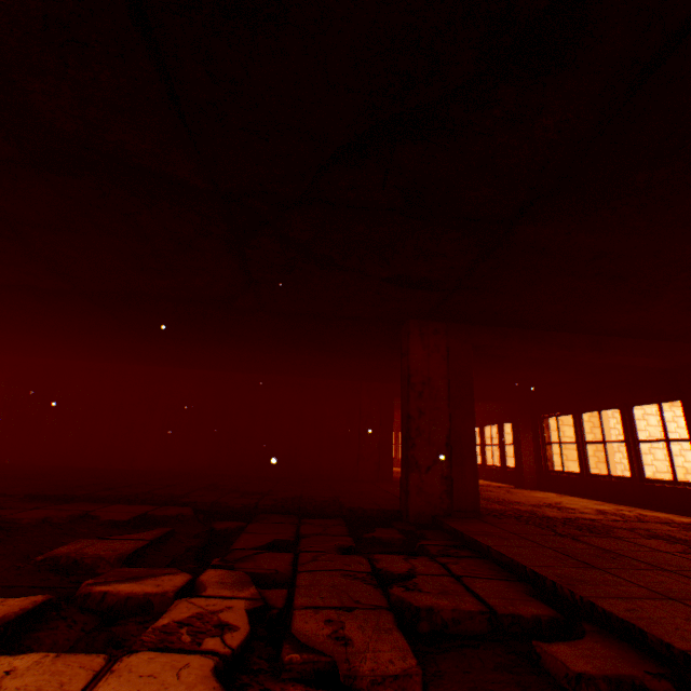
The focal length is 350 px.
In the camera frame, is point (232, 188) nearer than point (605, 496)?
Yes

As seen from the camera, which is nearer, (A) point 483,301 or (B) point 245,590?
(B) point 245,590

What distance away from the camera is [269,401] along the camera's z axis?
9.52 meters

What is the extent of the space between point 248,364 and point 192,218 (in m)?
5.70

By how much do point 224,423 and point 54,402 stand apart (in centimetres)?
438

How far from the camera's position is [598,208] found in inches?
108

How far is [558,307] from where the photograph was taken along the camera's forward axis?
449 centimetres

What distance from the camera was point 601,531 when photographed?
3896 mm

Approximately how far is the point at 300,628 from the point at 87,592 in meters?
1.12

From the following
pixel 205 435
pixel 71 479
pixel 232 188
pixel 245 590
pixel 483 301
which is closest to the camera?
pixel 245 590

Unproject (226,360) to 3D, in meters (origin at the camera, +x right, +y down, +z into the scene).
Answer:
(-2.88, 0.35, 8.34)

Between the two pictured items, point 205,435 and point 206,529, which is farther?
point 205,435

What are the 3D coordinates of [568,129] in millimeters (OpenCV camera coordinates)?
(1356, -1317, 2102)

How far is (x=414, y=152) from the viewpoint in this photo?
7.61ft

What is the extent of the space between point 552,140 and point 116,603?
3.62 metres

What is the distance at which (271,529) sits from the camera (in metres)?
3.54

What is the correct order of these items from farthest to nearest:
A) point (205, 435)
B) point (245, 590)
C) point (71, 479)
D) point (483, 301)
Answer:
1. point (205, 435)
2. point (71, 479)
3. point (483, 301)
4. point (245, 590)

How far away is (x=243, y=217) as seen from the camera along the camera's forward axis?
125 inches

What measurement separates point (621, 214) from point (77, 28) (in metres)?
3.66

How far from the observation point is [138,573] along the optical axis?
200cm

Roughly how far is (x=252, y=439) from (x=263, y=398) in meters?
1.12

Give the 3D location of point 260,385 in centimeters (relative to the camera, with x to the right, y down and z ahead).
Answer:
(-236, 113, 962)

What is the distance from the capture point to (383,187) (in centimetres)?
267
